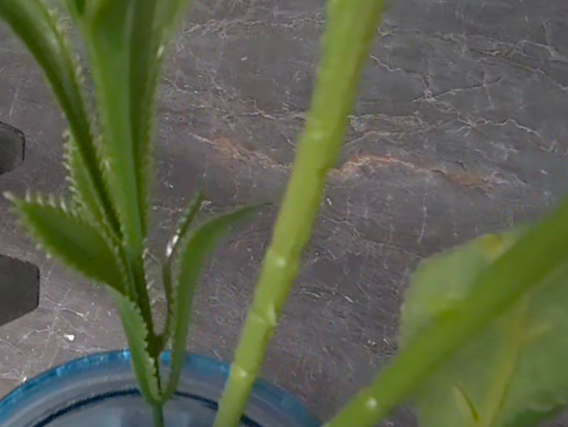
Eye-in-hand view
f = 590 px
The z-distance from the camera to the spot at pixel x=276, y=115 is 0.41 meters.
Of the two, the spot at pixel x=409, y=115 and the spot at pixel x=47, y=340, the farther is the spot at pixel x=409, y=115.
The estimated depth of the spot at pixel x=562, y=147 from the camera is 0.42 meters.
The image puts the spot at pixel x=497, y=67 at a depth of 0.44 meters.
